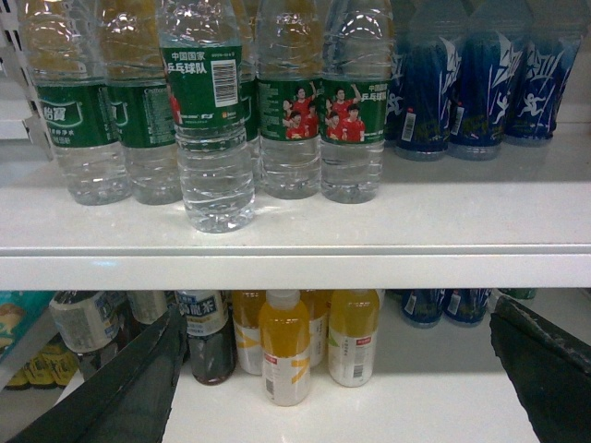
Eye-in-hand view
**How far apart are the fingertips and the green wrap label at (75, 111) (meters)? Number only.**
0.334

